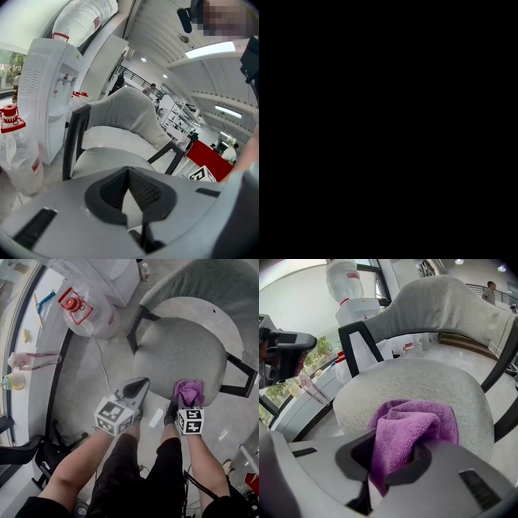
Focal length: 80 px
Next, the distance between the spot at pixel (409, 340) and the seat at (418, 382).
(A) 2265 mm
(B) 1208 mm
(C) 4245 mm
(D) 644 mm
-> B
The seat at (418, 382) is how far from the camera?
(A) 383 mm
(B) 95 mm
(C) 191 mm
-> C
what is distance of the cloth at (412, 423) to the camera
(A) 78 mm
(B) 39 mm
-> A
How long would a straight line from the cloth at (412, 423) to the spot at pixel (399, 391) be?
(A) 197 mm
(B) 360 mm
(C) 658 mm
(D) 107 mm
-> D
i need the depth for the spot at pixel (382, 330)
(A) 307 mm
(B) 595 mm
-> A
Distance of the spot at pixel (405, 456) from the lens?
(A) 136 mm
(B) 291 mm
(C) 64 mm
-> C
